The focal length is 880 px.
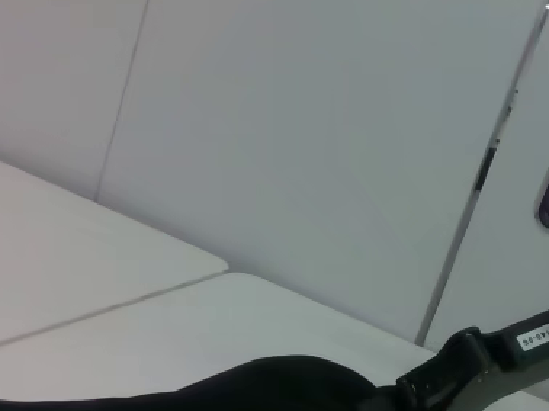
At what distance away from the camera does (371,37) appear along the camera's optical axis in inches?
33.37

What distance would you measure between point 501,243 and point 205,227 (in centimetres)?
30.9

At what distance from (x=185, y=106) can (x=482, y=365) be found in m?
0.528

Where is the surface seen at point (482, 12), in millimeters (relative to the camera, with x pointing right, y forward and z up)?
(190, 804, 176)

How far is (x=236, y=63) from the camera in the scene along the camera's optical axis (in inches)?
35.68

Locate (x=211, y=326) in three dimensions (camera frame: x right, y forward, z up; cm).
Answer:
(-5.2, 73.3, -10.0)

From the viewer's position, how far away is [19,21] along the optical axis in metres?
1.000

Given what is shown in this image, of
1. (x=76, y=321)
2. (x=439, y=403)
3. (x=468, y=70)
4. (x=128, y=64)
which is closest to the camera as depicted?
(x=439, y=403)

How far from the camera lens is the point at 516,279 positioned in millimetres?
811

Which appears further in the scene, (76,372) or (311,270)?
(311,270)

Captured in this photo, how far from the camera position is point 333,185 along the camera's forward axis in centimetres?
87.6

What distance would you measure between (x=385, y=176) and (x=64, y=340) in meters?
0.364

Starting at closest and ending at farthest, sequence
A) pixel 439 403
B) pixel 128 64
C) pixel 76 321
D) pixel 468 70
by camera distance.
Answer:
1. pixel 439 403
2. pixel 76 321
3. pixel 468 70
4. pixel 128 64

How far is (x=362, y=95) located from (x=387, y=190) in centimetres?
9.6

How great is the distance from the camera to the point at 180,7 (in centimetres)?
92.4

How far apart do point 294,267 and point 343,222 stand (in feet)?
0.234

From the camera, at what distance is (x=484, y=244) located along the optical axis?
821mm

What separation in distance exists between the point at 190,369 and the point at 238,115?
13.63 inches

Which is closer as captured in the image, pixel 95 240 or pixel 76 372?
pixel 76 372

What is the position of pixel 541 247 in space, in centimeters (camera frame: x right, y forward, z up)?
(24.5, 80.1, -3.9)

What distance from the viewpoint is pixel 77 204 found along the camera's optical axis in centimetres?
95.1

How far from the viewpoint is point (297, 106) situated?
0.884 metres

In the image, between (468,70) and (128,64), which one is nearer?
(468,70)
